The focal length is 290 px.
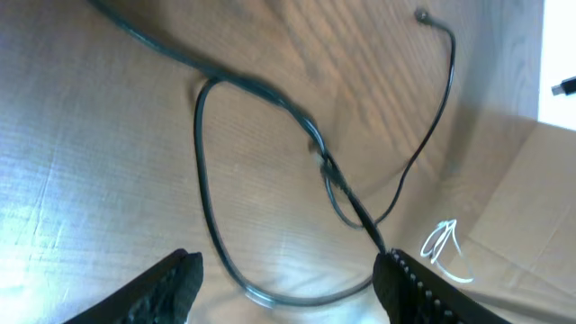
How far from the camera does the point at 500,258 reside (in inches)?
33.36

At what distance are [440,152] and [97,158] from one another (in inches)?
18.11

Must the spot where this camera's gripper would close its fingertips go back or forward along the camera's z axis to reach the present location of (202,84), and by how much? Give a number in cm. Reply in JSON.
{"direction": "forward", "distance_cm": 7.2}

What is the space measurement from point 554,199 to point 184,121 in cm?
104.5

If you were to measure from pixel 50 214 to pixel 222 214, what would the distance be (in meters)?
0.103

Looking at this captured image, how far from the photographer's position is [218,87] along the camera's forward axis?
0.572 feet

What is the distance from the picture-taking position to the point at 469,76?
0.412 m

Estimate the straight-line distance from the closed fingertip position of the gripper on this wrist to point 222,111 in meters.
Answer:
0.117

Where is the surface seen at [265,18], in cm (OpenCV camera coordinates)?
(-1.5, -8.6, 17.5)

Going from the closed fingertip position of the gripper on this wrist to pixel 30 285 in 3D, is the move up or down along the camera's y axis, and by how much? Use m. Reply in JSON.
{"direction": "down", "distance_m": 0.032}

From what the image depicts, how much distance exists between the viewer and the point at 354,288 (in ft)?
1.527

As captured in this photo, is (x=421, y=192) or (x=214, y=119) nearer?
(x=214, y=119)

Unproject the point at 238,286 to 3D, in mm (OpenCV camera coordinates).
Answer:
(-48, 115, 270)

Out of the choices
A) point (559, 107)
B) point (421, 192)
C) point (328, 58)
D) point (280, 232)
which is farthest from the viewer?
point (559, 107)

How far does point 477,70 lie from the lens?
0.422m

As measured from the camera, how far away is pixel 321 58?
218mm

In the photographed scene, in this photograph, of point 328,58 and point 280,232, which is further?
point 280,232

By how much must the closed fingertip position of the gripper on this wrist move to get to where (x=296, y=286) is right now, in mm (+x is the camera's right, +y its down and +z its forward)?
(8, 112, 246)

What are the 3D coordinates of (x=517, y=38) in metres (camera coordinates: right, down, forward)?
(0.368, -0.201, 0.470)

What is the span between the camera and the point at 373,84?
27.2 cm

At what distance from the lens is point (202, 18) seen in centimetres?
15.2

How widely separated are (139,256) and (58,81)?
11.6cm

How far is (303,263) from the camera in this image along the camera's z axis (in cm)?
32.8

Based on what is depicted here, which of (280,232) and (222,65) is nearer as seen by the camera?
(222,65)

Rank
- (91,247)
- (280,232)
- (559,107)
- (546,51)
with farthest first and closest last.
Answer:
(559,107) → (546,51) → (280,232) → (91,247)

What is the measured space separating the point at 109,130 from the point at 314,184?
0.179 meters

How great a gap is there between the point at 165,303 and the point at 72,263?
0.411 feet
